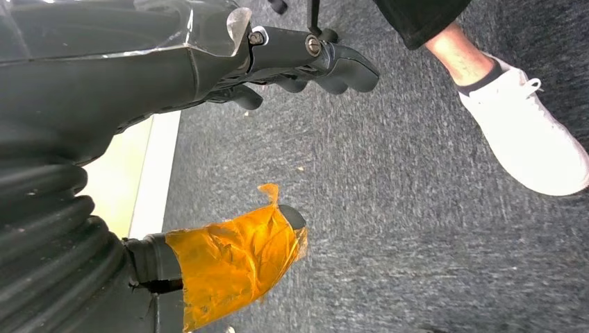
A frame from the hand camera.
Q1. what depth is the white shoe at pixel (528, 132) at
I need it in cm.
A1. 41.0 centimetres.

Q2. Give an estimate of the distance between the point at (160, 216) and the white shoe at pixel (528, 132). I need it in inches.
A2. 44.9 inches.

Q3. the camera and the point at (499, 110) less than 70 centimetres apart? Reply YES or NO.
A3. YES.

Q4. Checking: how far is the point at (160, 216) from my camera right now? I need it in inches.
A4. 45.2 inches.

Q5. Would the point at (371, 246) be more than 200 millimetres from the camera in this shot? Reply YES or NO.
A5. YES.

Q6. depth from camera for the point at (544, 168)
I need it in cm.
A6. 41.2 centimetres.

